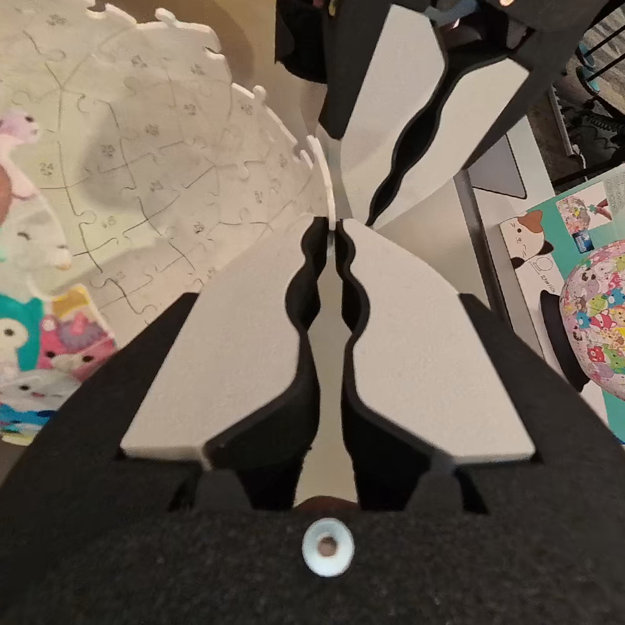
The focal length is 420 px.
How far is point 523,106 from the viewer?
0.455ft

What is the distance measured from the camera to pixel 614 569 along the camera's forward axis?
54 millimetres

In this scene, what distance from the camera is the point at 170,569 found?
0.172 feet

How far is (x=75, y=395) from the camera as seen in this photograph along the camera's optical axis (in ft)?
0.247

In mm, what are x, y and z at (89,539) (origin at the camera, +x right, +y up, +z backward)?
(-28, -27, -59)

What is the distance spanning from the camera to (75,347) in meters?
0.082

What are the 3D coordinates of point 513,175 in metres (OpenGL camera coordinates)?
(0.211, 0.148, -0.409)

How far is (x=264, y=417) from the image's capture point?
2.78 inches

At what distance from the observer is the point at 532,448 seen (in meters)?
0.066

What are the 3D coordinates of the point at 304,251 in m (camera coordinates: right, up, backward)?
(-0.002, 0.017, -0.107)

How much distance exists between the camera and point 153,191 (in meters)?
0.181

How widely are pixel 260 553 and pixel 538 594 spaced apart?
3.1cm

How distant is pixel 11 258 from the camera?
7.2 cm

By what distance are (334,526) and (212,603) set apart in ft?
0.049
